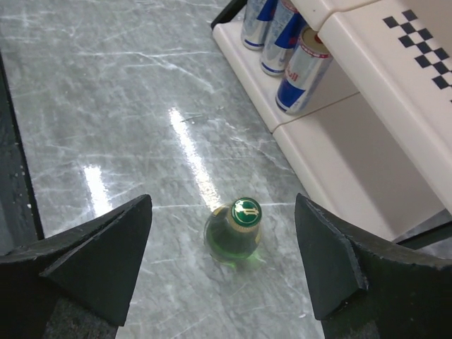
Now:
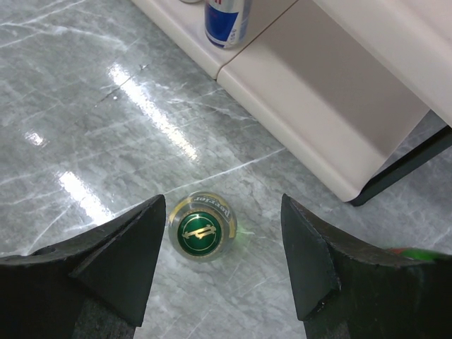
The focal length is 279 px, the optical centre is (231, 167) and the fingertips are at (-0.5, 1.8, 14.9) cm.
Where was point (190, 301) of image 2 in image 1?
[195, 300]
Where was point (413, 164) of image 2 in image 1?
[416, 243]
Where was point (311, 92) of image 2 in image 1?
[344, 165]
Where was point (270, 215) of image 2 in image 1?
[283, 251]
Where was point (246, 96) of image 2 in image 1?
[292, 152]
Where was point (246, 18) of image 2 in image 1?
[309, 96]
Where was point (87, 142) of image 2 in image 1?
[161, 147]
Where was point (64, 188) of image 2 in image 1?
[131, 175]
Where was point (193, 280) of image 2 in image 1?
[203, 283]
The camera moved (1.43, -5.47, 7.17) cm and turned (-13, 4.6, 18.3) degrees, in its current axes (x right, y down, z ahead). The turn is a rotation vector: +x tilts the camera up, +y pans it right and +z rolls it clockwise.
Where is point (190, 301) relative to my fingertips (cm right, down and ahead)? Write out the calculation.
In image 1: (195, 300)
Lens distortion: small
Corrected for the turn = (195, 300) rotated by (13, -4.6, -18.3) degrees = (207, 238)
Shift in y = 238 − 301 = -63 px
Pixels from centre = 238 − 167 = 71 px
Depth = (focal length × move down − pixels from centre × move ahead) ÷ shift = (279 × (-5.47) − 71 × 7.17) ÷ (-63) = (-1526.13 − 509.07) ÷ (-63) = -2035.2 ÷ (-63) = 32.3 cm
Right of the camera = (x − centre x) × depth ÷ focal length = (190 − 231) × 32.3 ÷ 279 = -4.7 cm
Down from the camera = (y − centre y) × depth ÷ focal length = (301 − 167) × 32.3 ÷ 279 = 15.5 cm
Offset = (right, down, depth) − fingertips = (-4.7, 15.5, 32.3) − (-0.5, 1.8, 14.9) = (-4.2, 13.7, 17.4) cm
Between the fingers? no
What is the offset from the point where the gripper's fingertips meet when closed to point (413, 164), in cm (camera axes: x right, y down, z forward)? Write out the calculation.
In image 1: (416, 243)
Lens distortion: small
Corrected for the turn = (416, 243) rotated by (13, -4.6, -18.3) degrees = (387, 123)
Shift in y = 123 − 164 = -41 px
Pixels from centre = 123 − 167 = -44 px
Depth = (focal length × move down − pixels from centre × move ahead) ÷ shift = (279 × (-5.47) − (-44) × 7.17) ÷ (-41) = (-1526.13 − (-315.48)) ÷ (-41) = -1210.65 ÷ (-41) = 29.5 cm
Right of the camera ≈ 19.5 cm
Down from the camera ≈ -0.4 cm
Offset = (right, down, depth) − fingertips = (19.5, -0.4, 29.5) − (-0.5, 1.8, 14.9) = (20.0, -2.2, 14.6) cm
Between the fingers? no
